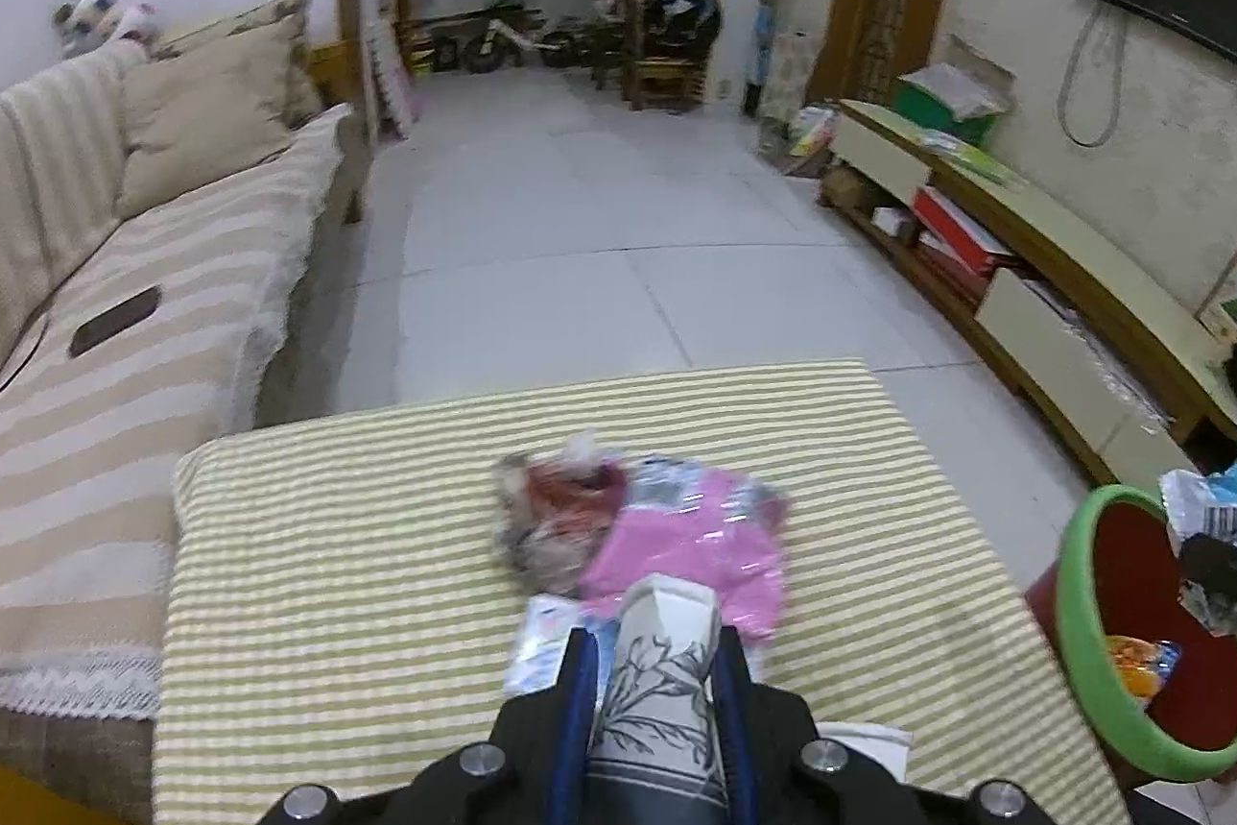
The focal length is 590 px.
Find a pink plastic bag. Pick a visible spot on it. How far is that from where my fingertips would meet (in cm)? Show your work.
Where the fingertips would meet: pixel (653, 651), depth ≈ 13.1 cm
Pink plastic bag: pixel (689, 521), depth ≈ 24.2 cm
Ahead = object depth - fingertip depth = 24.2 - 13.1 = 11.1 cm
Right of the fingertips ≈ 1.5 cm
Down from the fingertips ≈ -2.5 cm
Distance = √(ahead² + right² + down²) = √(11.1² + 1.5² + (-2.5)²) = 11.5 cm
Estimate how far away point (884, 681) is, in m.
0.29
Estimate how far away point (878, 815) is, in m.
0.06
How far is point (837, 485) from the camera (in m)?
0.38
